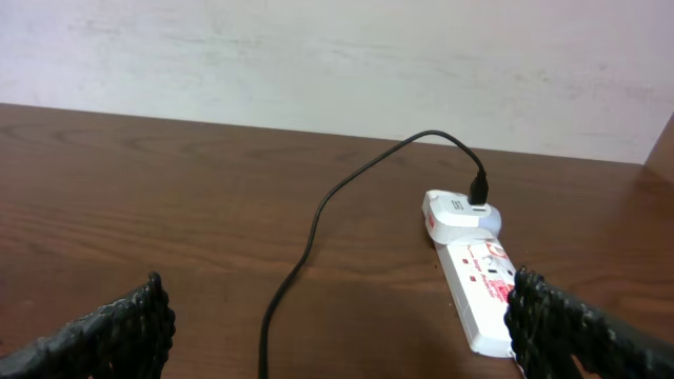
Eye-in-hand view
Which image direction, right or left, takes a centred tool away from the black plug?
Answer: Left.
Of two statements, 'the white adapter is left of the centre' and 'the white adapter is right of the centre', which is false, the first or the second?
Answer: The first.
